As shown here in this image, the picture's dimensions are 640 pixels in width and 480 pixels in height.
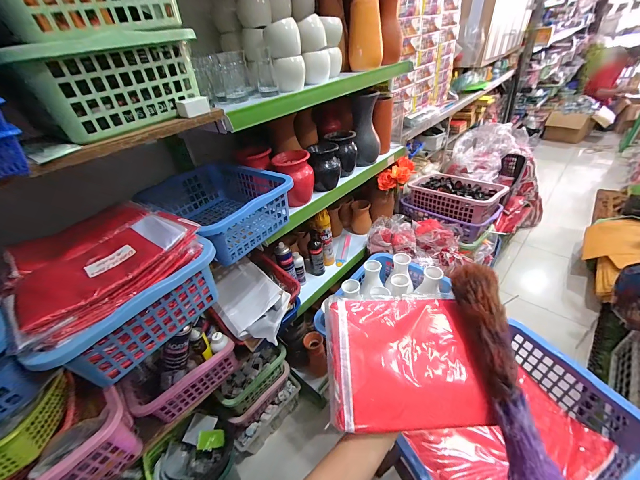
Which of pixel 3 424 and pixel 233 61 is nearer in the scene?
pixel 3 424

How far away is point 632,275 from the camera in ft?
3.82

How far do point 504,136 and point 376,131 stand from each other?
114.6cm

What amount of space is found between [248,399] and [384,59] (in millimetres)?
1444

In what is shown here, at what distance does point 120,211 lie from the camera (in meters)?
0.64

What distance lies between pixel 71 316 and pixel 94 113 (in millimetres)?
330

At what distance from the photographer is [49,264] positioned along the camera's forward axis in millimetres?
511

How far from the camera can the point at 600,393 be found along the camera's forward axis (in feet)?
1.76

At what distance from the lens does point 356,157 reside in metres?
1.09

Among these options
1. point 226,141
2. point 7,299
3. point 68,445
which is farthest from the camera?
point 226,141

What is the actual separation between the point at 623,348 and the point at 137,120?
217.0 cm

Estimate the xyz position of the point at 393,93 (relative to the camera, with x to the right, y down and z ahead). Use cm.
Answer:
(34.5, -69.2, 128.4)

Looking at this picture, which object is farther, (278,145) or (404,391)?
(278,145)

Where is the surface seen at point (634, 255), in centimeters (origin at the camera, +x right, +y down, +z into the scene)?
(182.0, 9.2, 157.3)

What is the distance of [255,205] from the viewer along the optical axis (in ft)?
2.27

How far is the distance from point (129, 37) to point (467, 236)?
1.36m

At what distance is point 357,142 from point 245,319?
78.1 centimetres

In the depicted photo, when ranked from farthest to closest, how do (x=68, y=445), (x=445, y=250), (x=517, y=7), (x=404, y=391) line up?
(x=517, y=7) → (x=445, y=250) → (x=68, y=445) → (x=404, y=391)

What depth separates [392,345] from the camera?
16.32 inches

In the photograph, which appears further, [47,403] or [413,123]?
[413,123]

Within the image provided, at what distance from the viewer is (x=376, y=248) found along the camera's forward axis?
4.281 ft

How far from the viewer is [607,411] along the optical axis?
0.53 m

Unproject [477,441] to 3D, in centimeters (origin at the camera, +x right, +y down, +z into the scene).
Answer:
(32.3, 41.5, 56.0)
